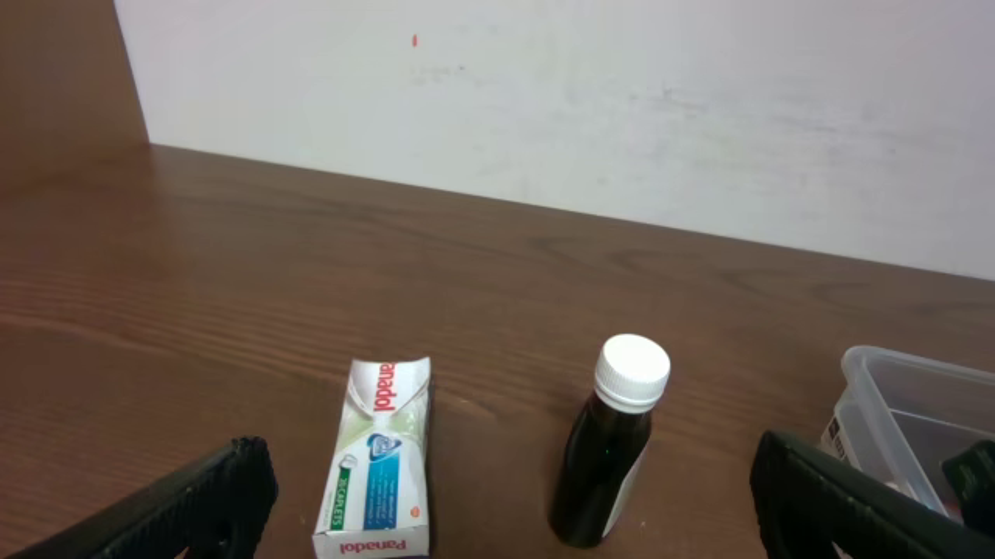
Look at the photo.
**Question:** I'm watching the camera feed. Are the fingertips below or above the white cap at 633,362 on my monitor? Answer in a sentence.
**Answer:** The fingertips appear below the white cap at 633,362 in the picture.

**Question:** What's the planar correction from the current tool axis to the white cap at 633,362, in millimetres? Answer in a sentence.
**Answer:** Aligning the claw with the white cap at 633,362 in the tool frame takes 56 mm right and 53 mm down.

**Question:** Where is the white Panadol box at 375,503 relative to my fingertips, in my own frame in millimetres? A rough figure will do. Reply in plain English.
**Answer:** 58 mm left, 123 mm down and 93 mm forward in the hand's frame.

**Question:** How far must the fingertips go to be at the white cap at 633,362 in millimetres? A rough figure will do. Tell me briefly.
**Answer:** About 131 mm from the white cap at 633,362.

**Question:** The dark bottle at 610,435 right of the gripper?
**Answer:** Yes.

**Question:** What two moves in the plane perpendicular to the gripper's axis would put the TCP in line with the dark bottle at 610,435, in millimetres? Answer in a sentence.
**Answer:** To center the dark bottle at 610,435 on the tool axis, the gripper moves 48 mm right and 86 mm down.

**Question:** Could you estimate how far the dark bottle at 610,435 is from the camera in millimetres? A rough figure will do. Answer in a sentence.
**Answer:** It's 220 mm away.

